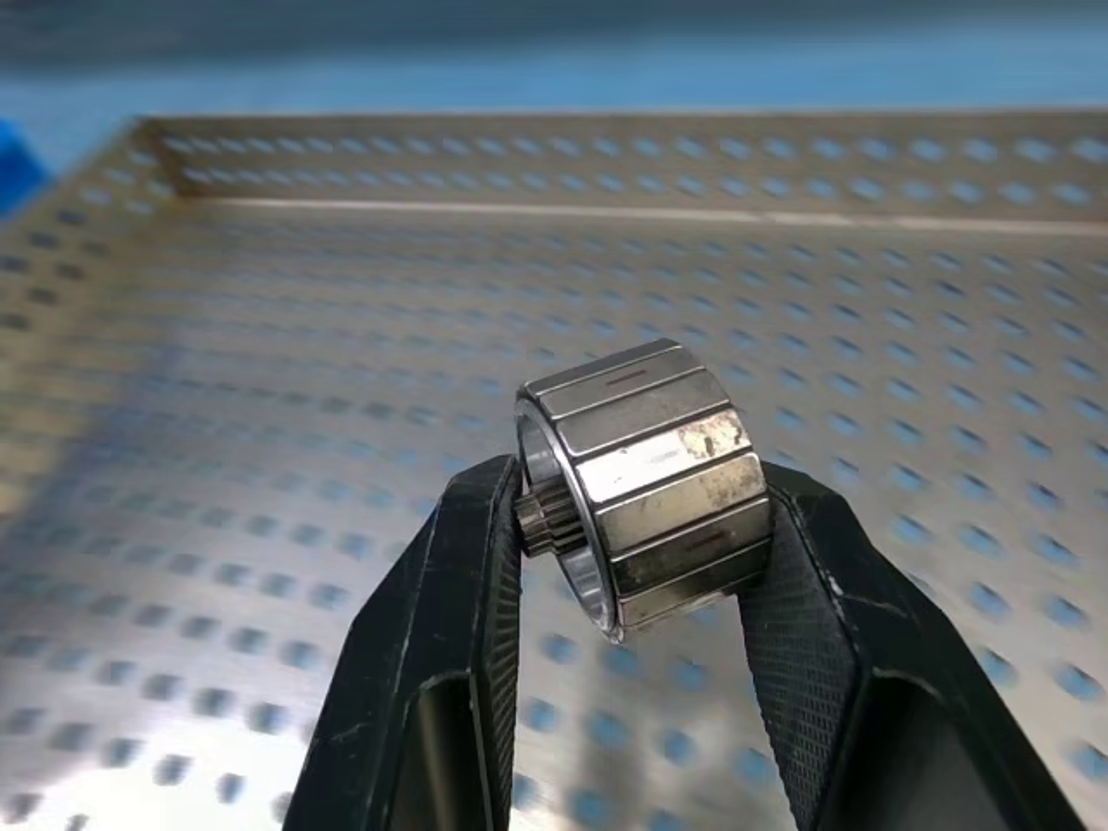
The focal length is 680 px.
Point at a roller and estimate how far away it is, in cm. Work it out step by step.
Position in the image: (646, 475)
Opposite edges: (584, 366), (686, 610)
Size in the image = √((686 − 584)² + (610 − 366)²) = 264 px
Actual size ≈ 3.4 cm
Distance = focal length × actual size / size in the image = 680 × 3.4 / 264 = 8.8 cm
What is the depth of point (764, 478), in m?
0.08
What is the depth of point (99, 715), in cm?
15.5
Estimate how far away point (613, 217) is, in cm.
24.8
